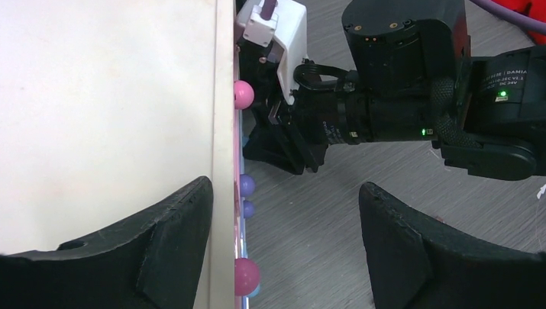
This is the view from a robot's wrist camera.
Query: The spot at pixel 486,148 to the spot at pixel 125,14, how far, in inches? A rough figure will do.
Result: 9 in.
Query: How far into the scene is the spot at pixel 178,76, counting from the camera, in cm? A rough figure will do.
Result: 17 cm.
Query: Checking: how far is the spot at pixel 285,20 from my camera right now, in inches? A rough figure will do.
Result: 9 in.
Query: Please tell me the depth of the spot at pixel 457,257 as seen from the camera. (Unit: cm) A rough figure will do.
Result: 6 cm.
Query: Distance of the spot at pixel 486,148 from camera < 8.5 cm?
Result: No.
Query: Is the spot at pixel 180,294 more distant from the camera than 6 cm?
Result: Yes.
